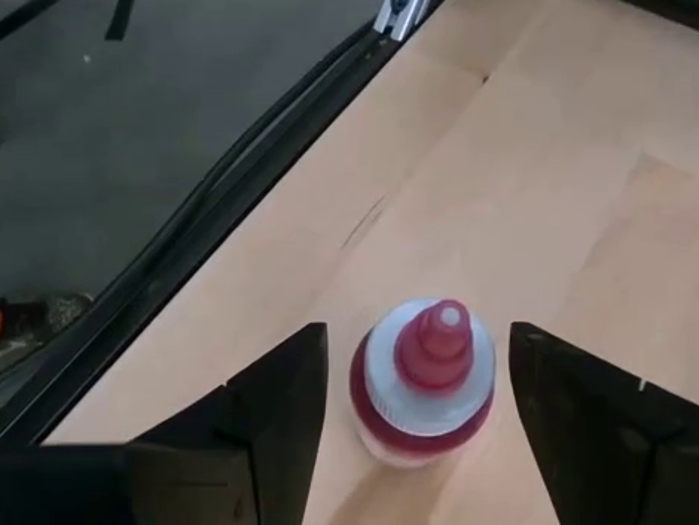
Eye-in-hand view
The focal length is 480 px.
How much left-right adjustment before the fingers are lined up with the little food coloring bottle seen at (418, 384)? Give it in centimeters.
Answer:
0.3 left
